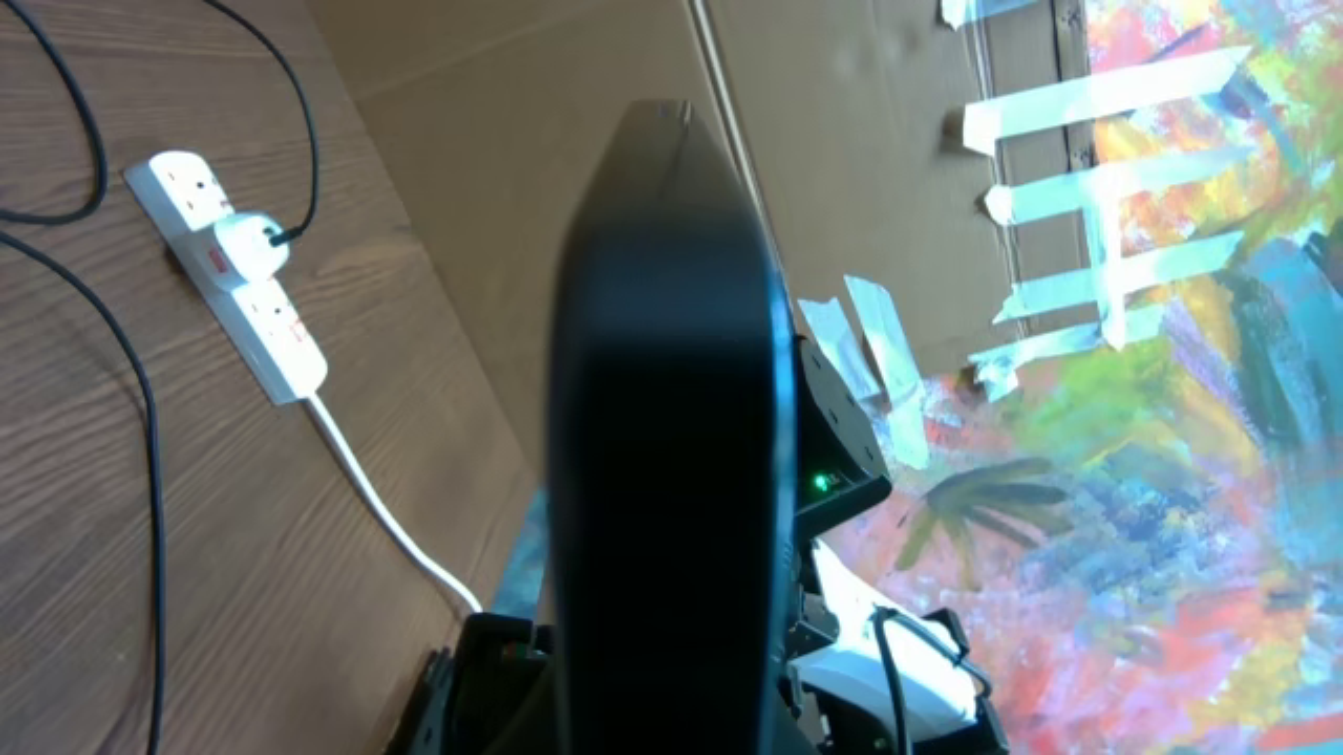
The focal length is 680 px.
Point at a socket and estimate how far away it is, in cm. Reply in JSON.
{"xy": [175, 185], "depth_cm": 50.0}
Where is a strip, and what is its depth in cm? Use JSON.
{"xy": [1098, 95], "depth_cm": 81.9}
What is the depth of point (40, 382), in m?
0.392
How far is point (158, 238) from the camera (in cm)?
50.2
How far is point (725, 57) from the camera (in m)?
0.821
